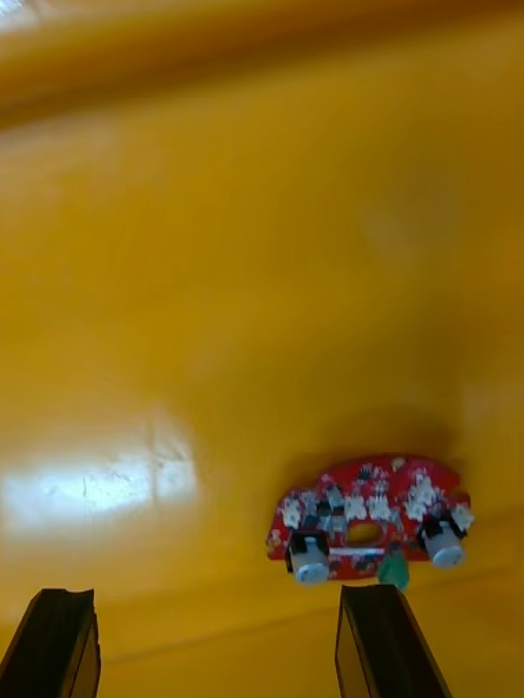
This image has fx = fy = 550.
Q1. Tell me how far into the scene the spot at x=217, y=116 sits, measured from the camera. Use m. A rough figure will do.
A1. Approximately 0.18m.

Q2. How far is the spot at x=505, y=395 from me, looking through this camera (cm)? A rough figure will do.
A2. The camera is 24cm from the spot at x=505, y=395.

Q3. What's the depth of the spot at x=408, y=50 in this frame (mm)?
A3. 176mm from the camera.

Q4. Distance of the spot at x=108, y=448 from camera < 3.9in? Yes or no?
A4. no

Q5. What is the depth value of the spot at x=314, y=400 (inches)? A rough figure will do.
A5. 9in or so.

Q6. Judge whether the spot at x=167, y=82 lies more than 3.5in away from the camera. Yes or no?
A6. yes

